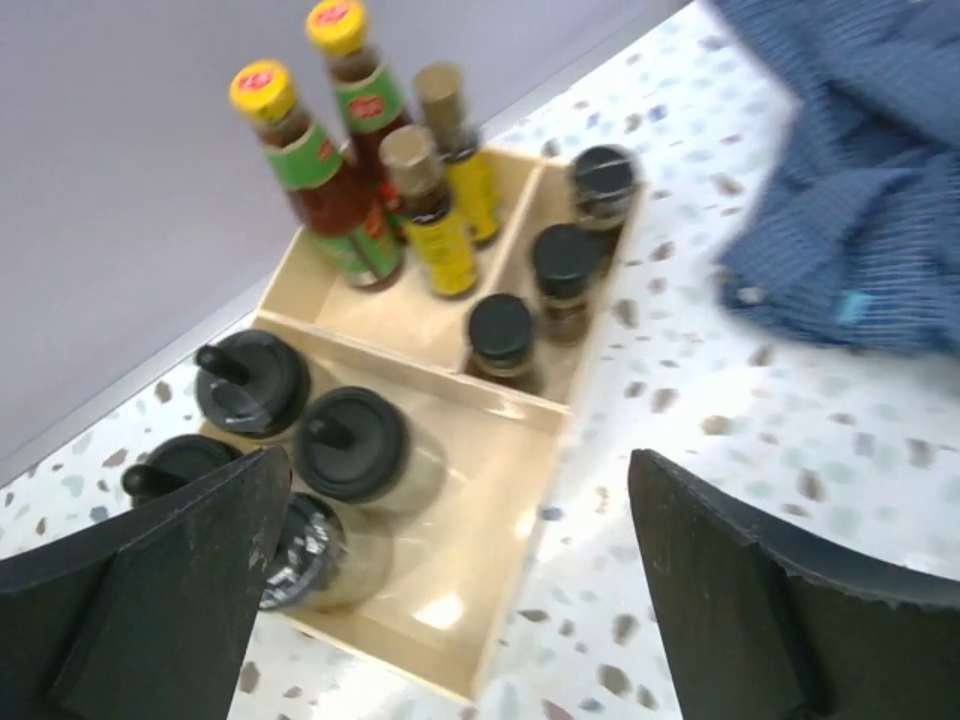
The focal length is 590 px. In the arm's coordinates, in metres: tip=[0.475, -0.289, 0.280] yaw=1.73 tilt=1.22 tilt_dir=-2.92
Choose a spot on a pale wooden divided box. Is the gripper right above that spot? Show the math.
Pale wooden divided box: pixel (450, 375)
Where the gripper would land: (539, 544)
Gap right in the picture: about -0.046 m
Gap up in the picture: about 0.094 m
Picture right, in the arm's axes = (cos(yaw), sin(yaw)) = (cos(1.73), sin(1.73)) = (-0.159, 0.987)
Picture up, in the arm's axes = (-sin(yaw), cos(yaw)) = (-0.987, -0.159)
Move = gap right * picture right + gap up * picture up = -0.046 * (-0.159, 0.987) + 0.094 * (-0.987, -0.159) = (-0.085, -0.060) m
Goal = tip + move = (0.475, -0.289) + (-0.085, -0.060) = (0.390, -0.349) m
Distance to move = sqrt((-0.085)^2 + (-0.060)^2) = 0.104 m
Lined up (within 0.02 m)? 0.104 >= 0.02, so no
